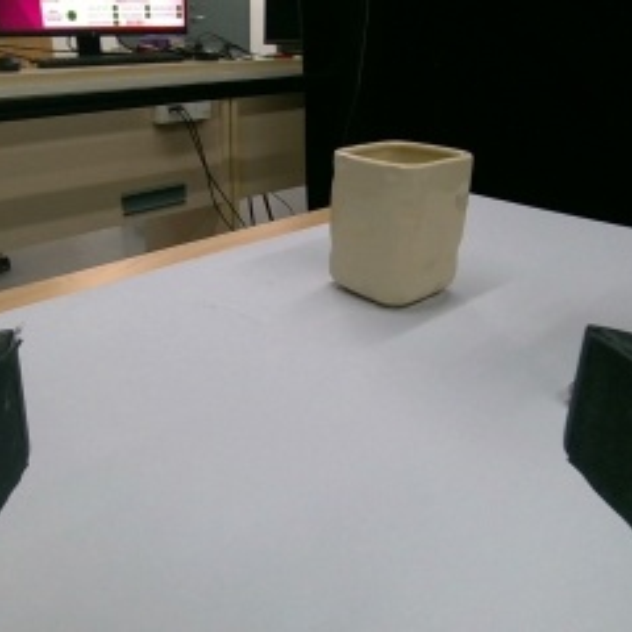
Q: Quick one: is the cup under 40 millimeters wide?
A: No.
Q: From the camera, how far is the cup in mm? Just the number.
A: 398
